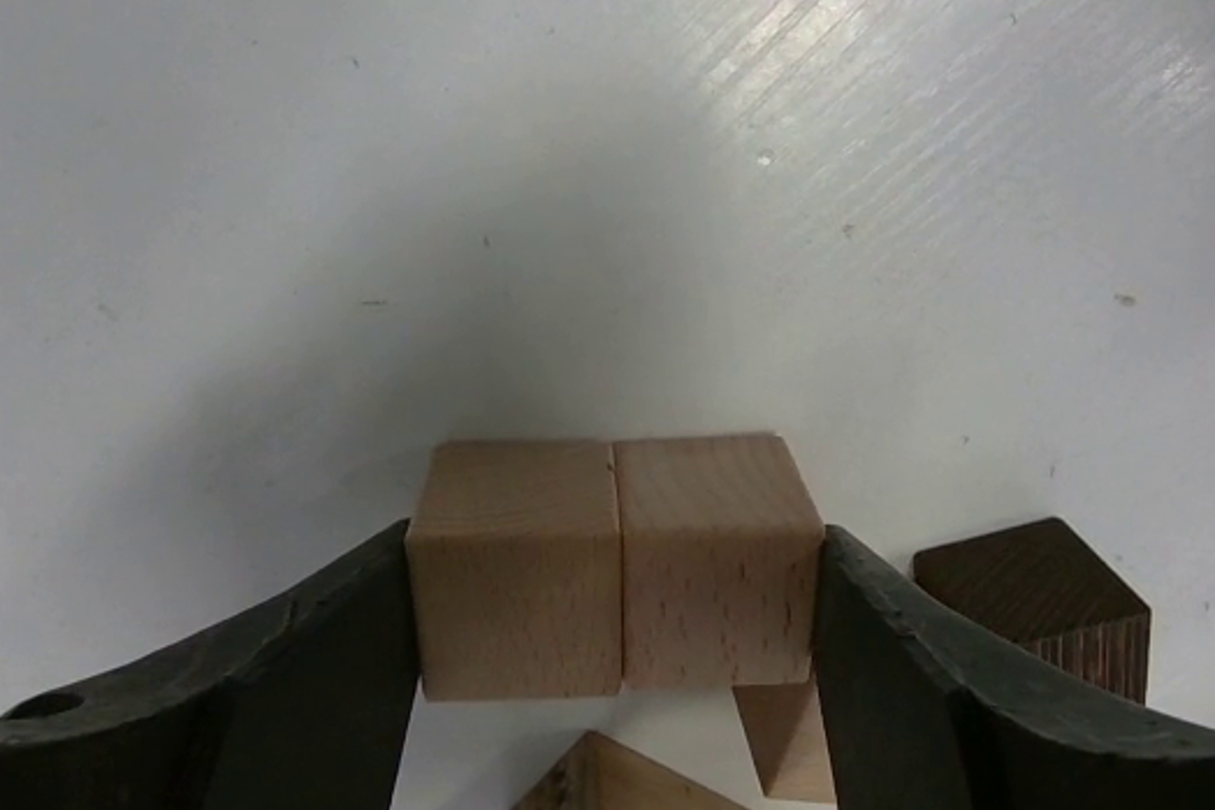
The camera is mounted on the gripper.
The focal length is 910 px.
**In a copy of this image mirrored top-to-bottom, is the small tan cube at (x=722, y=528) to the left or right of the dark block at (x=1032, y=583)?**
left

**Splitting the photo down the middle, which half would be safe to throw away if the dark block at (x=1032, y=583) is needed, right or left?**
left

